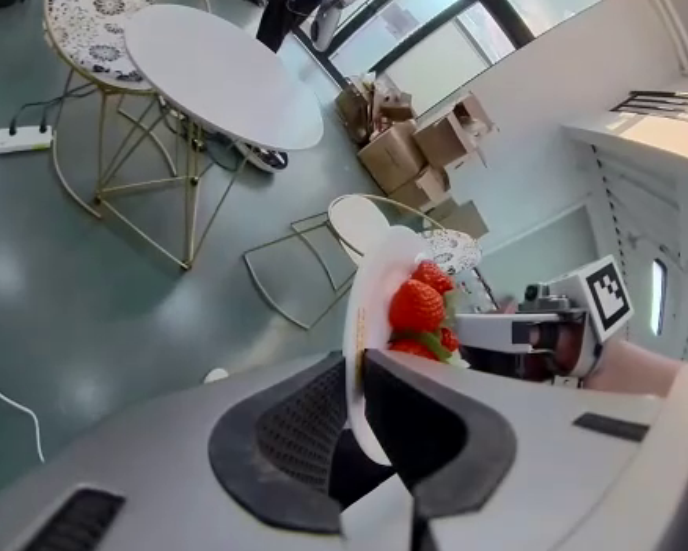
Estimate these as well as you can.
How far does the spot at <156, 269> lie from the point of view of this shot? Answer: 710 millimetres
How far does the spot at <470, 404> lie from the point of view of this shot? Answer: 65 millimetres
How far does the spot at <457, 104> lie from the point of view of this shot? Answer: 1954 millimetres
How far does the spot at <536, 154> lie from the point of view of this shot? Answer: 2387 millimetres
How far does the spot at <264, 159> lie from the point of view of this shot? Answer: 1169 millimetres
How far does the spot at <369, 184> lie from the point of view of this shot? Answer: 2304 millimetres
